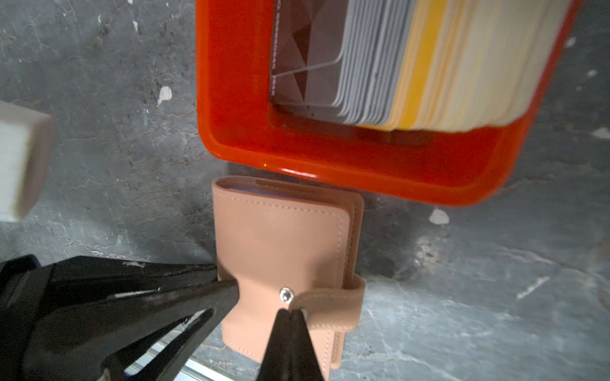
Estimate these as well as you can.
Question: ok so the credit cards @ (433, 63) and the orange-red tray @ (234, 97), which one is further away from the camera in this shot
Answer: orange-red tray

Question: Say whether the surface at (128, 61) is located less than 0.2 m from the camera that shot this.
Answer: Yep

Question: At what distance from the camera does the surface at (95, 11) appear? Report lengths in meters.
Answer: 0.129

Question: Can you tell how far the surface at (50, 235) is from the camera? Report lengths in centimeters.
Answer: 20.6

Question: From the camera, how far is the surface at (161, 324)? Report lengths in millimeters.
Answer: 95

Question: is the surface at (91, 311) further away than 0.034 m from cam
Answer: Yep

